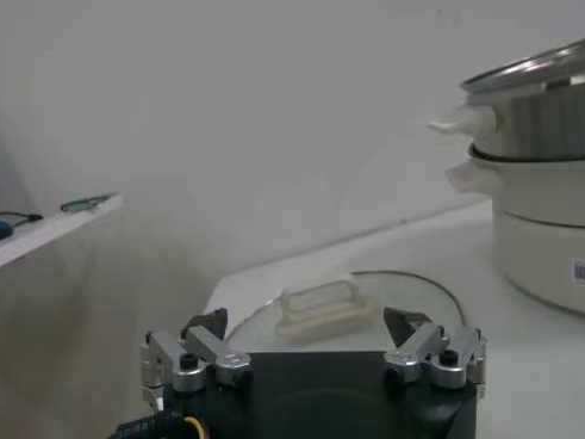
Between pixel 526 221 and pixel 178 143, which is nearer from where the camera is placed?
pixel 526 221

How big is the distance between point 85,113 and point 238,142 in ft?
0.93

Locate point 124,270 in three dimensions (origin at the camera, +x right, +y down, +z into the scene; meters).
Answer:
(-0.337, 0.101, 0.777)

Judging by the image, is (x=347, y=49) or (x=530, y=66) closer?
(x=530, y=66)

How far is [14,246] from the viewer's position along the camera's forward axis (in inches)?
16.18

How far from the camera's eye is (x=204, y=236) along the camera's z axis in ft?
2.46

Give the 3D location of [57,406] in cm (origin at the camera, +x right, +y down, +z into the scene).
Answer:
(-53.4, 42.3, 86.8)

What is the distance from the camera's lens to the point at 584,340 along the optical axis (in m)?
0.32

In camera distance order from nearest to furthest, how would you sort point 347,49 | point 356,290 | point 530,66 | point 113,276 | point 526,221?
point 526,221 < point 356,290 < point 530,66 < point 347,49 < point 113,276

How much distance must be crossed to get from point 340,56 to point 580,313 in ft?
1.63

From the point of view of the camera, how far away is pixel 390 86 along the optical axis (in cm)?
65.9

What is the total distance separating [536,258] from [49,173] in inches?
31.10

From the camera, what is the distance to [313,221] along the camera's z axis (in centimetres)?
72.9

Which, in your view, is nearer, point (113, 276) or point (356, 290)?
point (356, 290)

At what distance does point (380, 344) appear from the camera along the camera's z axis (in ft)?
1.30

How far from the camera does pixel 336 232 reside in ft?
2.40

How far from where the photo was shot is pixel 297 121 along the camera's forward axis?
2.239 feet

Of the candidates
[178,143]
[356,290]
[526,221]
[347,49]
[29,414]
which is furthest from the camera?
[29,414]

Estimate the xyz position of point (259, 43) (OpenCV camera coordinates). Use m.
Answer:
(-0.056, -0.293, 0.653)

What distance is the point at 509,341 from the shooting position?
0.35 meters

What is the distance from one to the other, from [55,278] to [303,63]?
64.6cm

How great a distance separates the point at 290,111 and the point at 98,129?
13.84 inches
